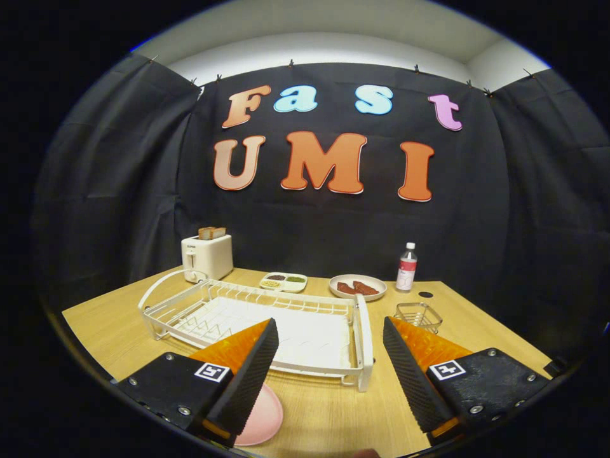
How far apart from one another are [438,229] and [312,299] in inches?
25.81

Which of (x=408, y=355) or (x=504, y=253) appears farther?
(x=504, y=253)

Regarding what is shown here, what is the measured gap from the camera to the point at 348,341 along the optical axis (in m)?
0.339

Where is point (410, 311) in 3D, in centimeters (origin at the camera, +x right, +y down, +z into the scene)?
(20.9, 19.0, 34.9)

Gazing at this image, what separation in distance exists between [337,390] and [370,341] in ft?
0.365

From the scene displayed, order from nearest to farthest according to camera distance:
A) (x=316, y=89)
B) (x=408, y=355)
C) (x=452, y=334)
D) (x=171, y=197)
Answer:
(x=408, y=355) → (x=452, y=334) → (x=316, y=89) → (x=171, y=197)

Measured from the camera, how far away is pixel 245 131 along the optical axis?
0.917m

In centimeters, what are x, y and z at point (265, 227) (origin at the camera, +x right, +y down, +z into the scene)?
(-17.4, -0.9, 89.7)

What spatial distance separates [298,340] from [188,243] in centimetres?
47.3

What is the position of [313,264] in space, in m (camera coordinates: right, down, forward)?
(0.034, 0.169, 0.860)

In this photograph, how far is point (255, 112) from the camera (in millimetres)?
909

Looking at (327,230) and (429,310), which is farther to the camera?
(327,230)

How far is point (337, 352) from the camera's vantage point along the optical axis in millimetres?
305

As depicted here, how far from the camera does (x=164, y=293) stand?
0.502m

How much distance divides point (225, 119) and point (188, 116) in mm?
296

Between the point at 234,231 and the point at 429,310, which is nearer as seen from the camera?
the point at 429,310

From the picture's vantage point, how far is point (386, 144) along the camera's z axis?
787mm

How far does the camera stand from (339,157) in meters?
0.825

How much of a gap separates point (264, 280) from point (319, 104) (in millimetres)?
934

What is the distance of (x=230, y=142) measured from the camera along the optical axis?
3.052ft

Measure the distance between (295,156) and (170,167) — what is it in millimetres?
693

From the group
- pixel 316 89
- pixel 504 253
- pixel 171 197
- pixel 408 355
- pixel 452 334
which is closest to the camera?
pixel 408 355

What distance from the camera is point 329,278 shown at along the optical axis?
818mm
